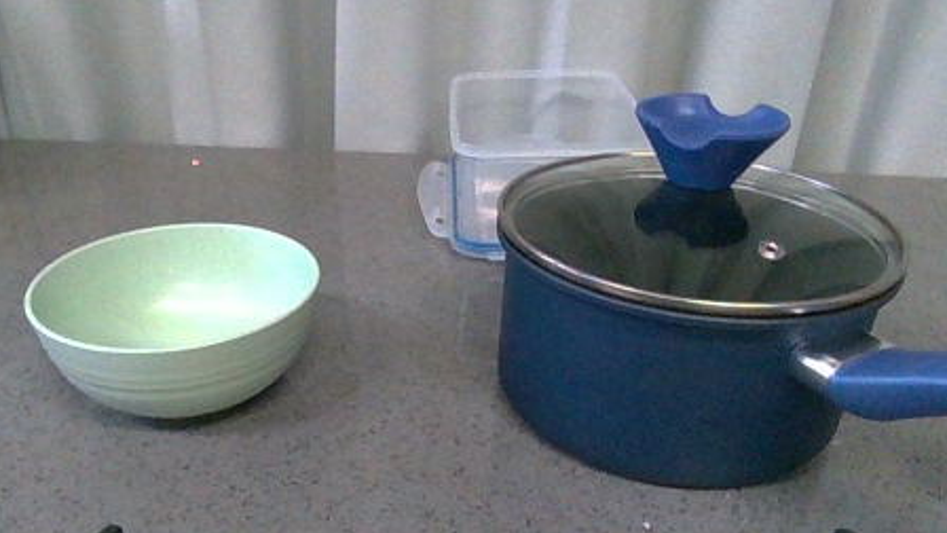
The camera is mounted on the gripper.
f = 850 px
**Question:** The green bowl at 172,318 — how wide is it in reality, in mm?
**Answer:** 116 millimeters

